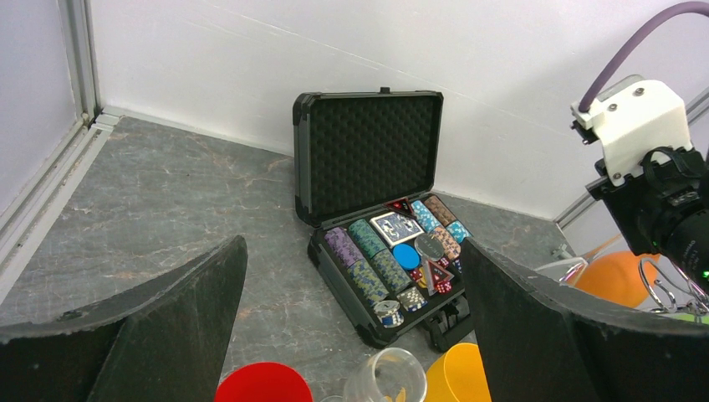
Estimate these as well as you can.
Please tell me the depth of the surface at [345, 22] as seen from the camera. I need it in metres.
about 0.628 metres

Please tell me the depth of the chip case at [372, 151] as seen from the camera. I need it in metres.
about 0.660 metres

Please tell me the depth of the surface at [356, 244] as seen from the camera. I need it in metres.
about 0.607 metres

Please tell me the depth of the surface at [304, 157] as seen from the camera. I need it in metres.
about 0.554 metres

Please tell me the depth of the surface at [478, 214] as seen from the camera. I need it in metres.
about 0.908 metres

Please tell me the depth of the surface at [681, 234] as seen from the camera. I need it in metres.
about 0.251 metres

